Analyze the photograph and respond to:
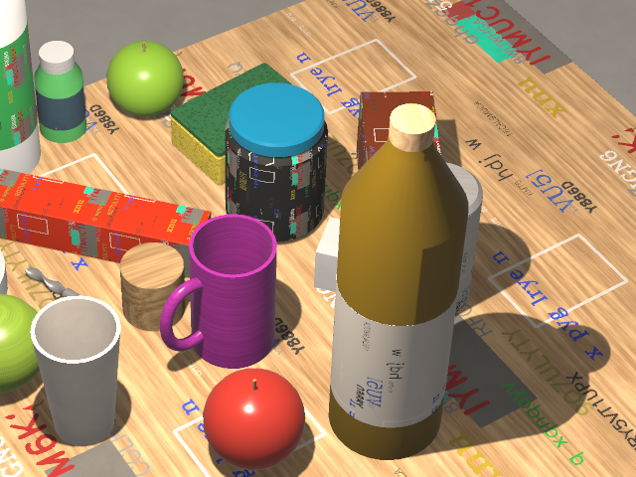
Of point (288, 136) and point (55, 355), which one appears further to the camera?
point (288, 136)

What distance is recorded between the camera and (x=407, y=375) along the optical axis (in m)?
1.319

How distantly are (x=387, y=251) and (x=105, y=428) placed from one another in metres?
0.295

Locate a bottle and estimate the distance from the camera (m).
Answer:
[397,292], 1.254 m

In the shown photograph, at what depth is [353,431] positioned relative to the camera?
1379mm

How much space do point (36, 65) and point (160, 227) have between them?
5.018 feet

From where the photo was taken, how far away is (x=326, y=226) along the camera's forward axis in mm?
1503

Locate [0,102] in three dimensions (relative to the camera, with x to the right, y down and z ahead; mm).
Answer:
(-265, -113, 1519)

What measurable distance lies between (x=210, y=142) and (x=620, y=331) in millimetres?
384

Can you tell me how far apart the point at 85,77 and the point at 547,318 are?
1.593 meters

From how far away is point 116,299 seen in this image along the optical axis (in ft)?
4.906

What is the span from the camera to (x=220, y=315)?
1404 mm

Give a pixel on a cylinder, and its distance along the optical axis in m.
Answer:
(150, 283), 1.438 m

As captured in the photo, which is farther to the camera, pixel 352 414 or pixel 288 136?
pixel 288 136

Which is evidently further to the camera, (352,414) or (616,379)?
(616,379)

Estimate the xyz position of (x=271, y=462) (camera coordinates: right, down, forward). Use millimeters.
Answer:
(-34, 166, 1350)

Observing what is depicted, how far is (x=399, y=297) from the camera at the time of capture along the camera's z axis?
49.51 inches

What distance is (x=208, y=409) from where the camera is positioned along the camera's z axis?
53.23 inches

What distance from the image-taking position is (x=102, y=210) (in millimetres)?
1510
